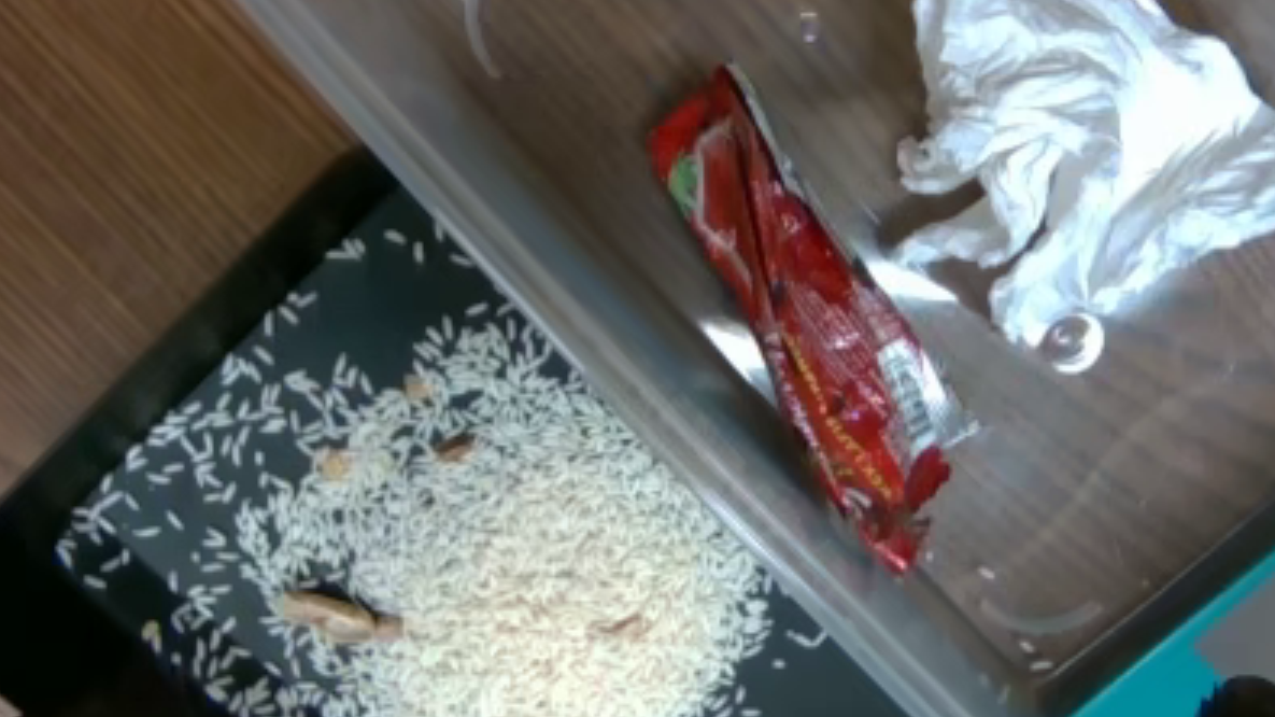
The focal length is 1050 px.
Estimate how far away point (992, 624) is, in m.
0.334
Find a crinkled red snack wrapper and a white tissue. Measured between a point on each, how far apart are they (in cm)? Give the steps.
Crinkled red snack wrapper: pixel (873, 411), depth ≈ 29.1 cm
White tissue: pixel (1118, 137), depth ≈ 24.6 cm
Difference in the image plane ≈ 8.4 cm
Depth difference = 29.1 - 24.6 = 4.5 cm
Straight-line distance = √(difference in the image plane² + depth difference²) = √(8.4² + 4.5²) = 9.5 cm
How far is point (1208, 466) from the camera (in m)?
0.327
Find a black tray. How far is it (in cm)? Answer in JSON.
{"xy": [46, 624], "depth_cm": 29.8}
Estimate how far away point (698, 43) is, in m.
0.295
